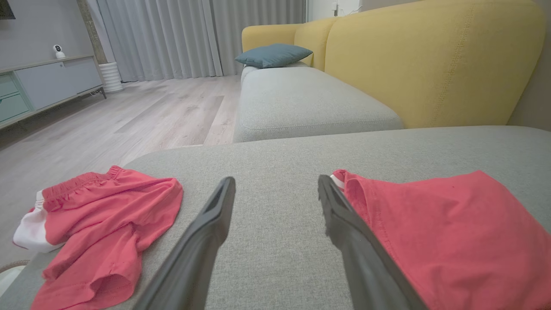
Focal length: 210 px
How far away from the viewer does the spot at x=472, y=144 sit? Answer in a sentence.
It's roughly 39.9 cm from the lens.

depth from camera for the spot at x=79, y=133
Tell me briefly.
About 157.8 cm from the camera.

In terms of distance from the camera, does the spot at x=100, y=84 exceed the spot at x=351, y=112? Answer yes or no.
Yes.

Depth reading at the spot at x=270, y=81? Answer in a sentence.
The spot at x=270, y=81 sits about 108.4 cm away.

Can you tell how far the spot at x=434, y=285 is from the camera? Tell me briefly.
Around 15.9 cm.

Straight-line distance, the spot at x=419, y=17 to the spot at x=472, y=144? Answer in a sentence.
I'd say 50.3 cm.

